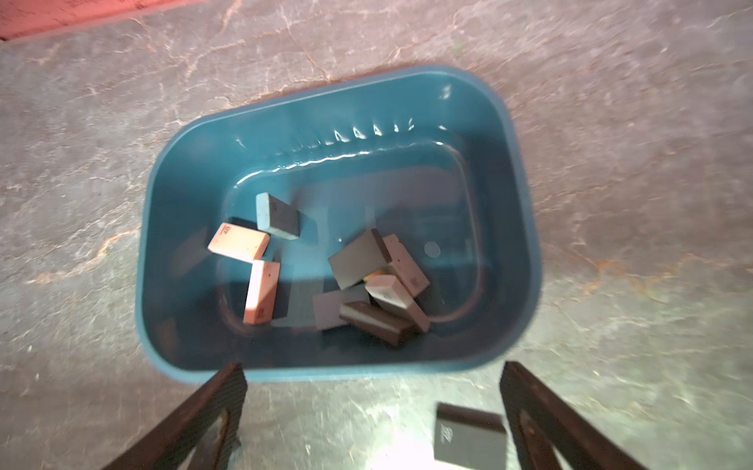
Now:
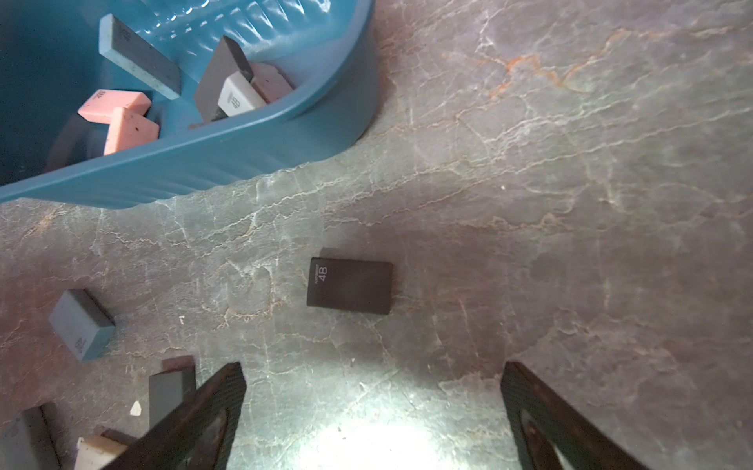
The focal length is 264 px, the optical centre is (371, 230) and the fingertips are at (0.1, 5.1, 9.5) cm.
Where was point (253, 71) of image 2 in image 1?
[389, 254]
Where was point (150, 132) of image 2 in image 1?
[275, 272]
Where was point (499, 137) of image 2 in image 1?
[591, 328]
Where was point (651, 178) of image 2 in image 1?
[716, 385]
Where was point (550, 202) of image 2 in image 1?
[635, 392]
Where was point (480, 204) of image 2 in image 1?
[577, 384]
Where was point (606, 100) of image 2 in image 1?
[679, 312]
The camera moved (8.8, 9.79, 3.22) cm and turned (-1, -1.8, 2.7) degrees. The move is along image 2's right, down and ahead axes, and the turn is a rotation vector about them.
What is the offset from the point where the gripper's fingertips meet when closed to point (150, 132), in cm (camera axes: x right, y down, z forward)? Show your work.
Match in image 1: (275, 272)
Lens distortion: small, but non-square pixels can throw off triangulation
Depth by eye ≈ 18.9 cm
Right of the camera ≈ -15.9 cm
Down from the camera ≈ -6.5 cm
Offset = (right, down, depth) - fingertips = (-15.9, -6.5, 18.9) - (0.1, 5.1, 9.5) = (-16.0, -11.6, 9.4) cm
Between the fingers? no
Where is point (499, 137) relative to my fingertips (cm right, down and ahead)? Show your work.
Match in image 1: (591, 328)
Lens distortion: small, but non-square pixels can throw off triangulation
Depth by eye ≈ 14.2 cm
Right of the camera ≈ 6.8 cm
Down from the camera ≈ -4.7 cm
Offset = (right, down, depth) - fingertips = (6.8, -4.7, 14.2) - (0.1, 5.1, 9.5) = (6.7, -9.8, 4.7) cm
Between the fingers? no
